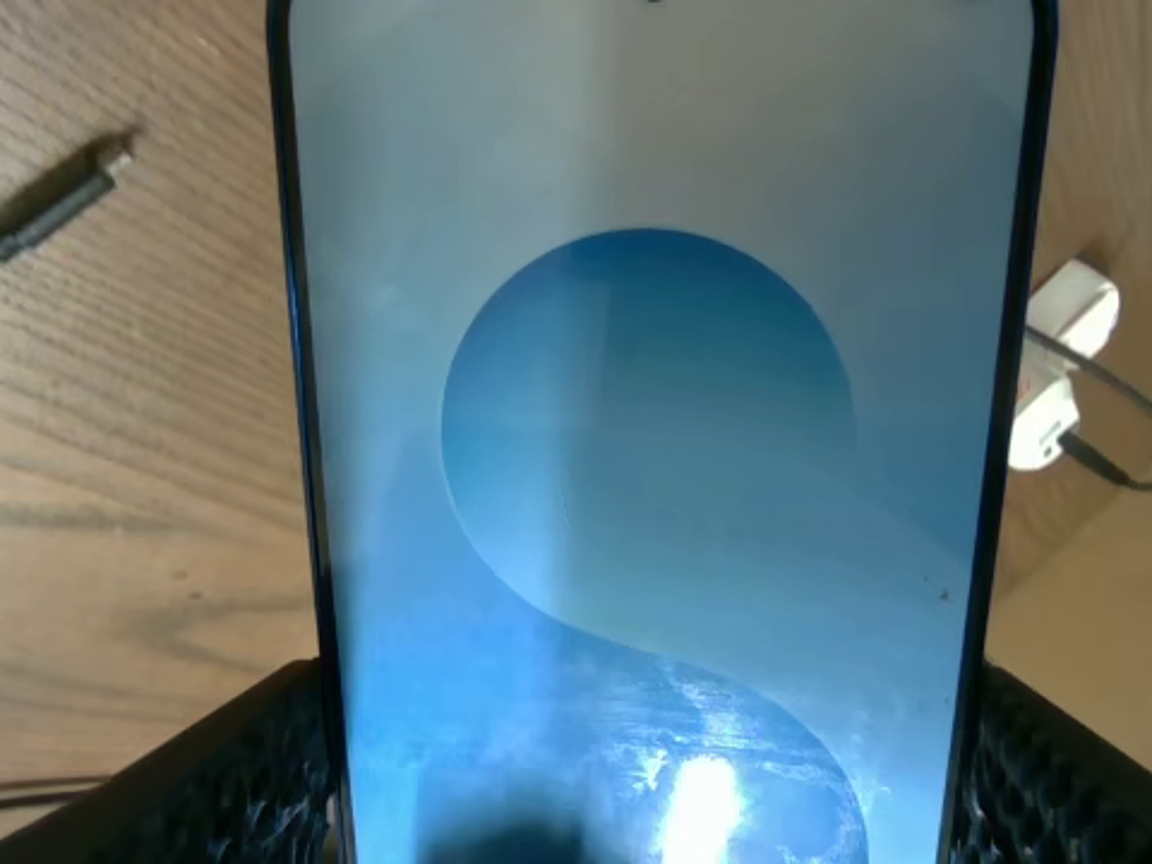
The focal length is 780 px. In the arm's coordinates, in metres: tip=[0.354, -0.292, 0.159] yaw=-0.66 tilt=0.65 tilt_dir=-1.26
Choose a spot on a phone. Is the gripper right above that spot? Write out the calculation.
Phone: at (661, 212)
Going straight down, the gripper lands at: (645, 708)
Gap right in the image: about 0.016 m
Gap up in the image: about 0.051 m
Image right, in the arm's axes = (cos(yaw), sin(yaw)) = (cos(-0.66), sin(-0.66)) = (0.790, -0.613)
Image up, in the arm's axes = (-sin(yaw), cos(yaw)) = (0.613, 0.790)
Move = gap right * image right + gap up * image up = 0.016 * (0.790, -0.613) + 0.051 * (0.613, 0.790) = (0.044, 0.030) m
New position = tip + move = (0.354, -0.292) + (0.044, 0.030) = (0.398, -0.262) m
Distance to move = sqrt(0.044^2 + 0.030^2) = 0.053 m
Lined up (within 0.02 m)? 0.053 >= 0.02, so no
